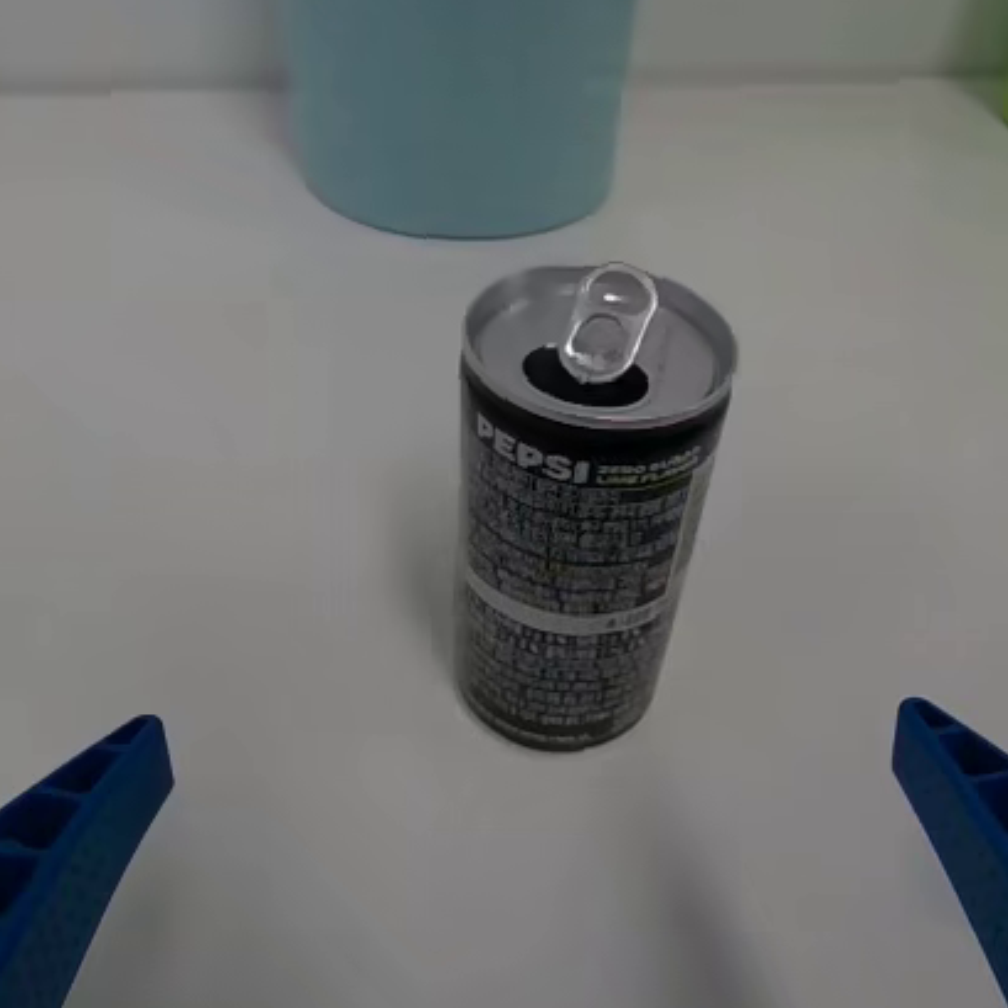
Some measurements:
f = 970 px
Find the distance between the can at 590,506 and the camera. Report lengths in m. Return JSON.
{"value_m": 0.174}
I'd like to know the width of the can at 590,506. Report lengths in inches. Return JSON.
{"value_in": 1.9}
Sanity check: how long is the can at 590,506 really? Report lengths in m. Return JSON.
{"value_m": 0.106}
